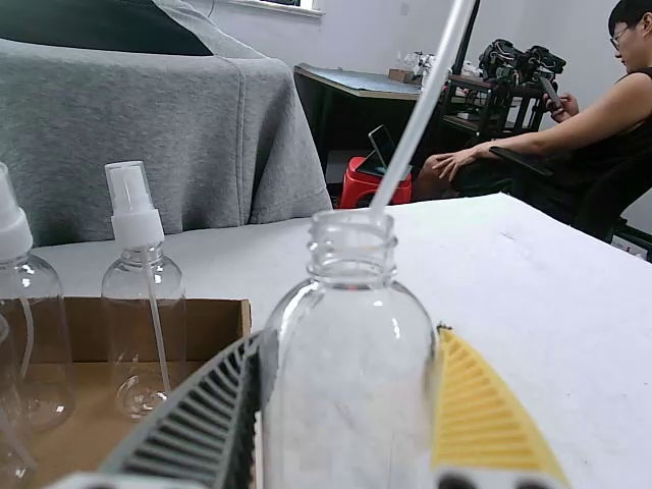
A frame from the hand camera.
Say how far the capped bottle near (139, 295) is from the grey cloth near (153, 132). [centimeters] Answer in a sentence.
A string stretched from the capped bottle near (139, 295) to the grey cloth near (153, 132) would measure 22.4 centimetres.

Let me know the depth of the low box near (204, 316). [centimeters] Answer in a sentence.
Along the camera's viewing axis, the low box near (204, 316) is 32.8 centimetres out.

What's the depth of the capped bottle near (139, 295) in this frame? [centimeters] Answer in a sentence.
The capped bottle near (139, 295) has a depth from the camera of 25.0 centimetres.

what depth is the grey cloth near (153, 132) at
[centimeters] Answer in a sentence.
The grey cloth near (153, 132) has a depth from the camera of 42.3 centimetres.

